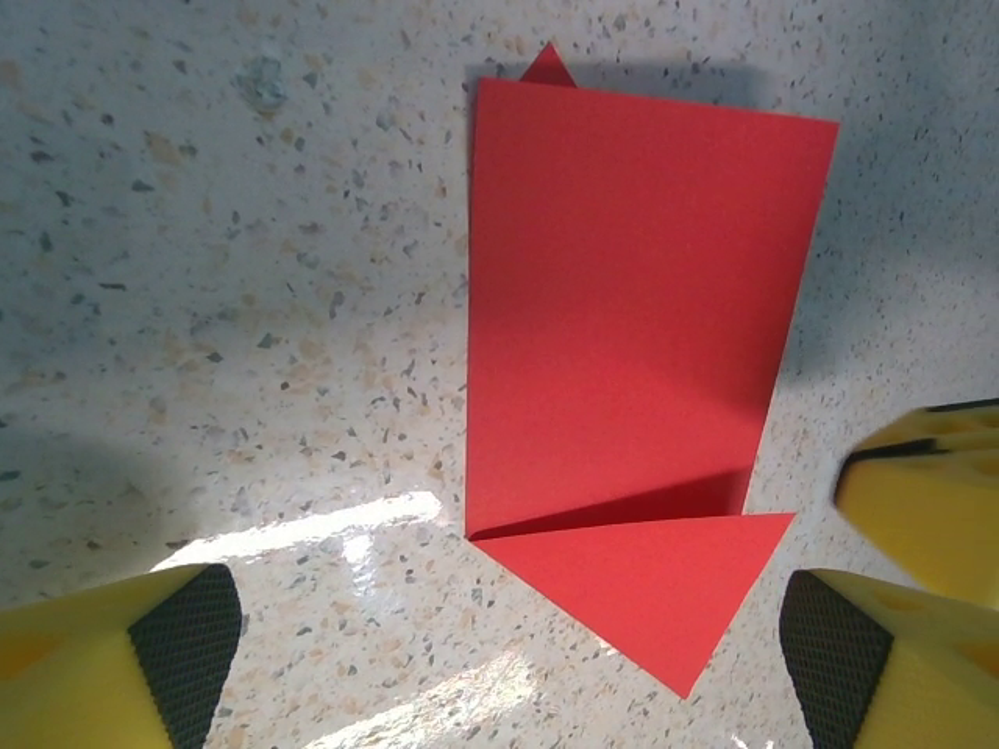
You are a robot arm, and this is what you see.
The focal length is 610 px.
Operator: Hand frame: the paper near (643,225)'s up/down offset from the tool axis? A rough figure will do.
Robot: Up: 4 cm
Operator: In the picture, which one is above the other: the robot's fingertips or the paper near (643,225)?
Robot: The paper near (643,225)
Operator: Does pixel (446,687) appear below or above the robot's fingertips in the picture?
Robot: Below
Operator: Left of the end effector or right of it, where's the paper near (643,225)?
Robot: Right
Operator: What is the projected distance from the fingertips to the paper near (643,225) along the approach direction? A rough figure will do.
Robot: 8 cm
